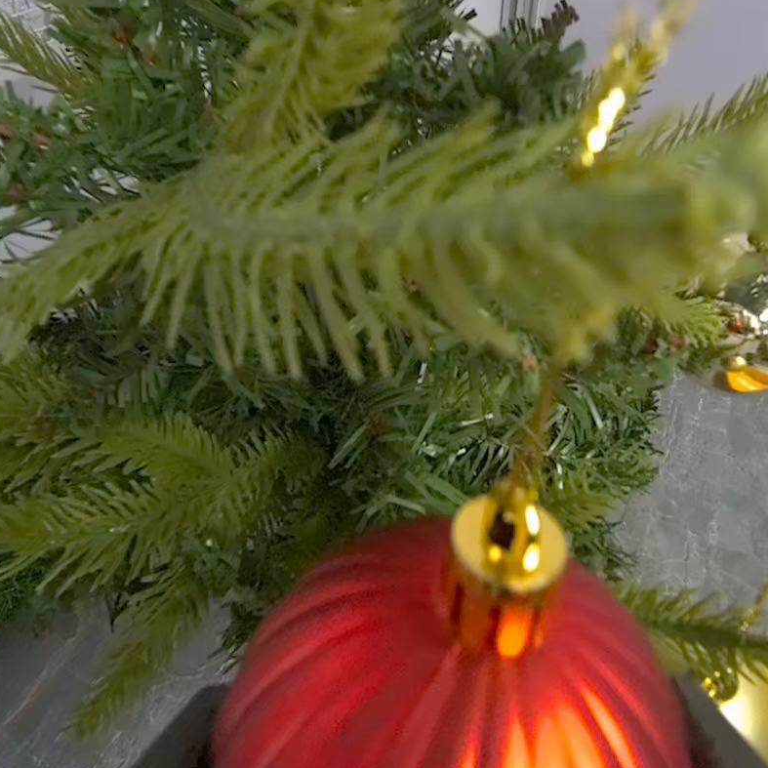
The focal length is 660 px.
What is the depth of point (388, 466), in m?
0.180
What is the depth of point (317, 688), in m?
0.068
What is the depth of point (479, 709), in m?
0.064
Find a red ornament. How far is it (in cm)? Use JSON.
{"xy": [452, 745], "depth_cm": 6.2}
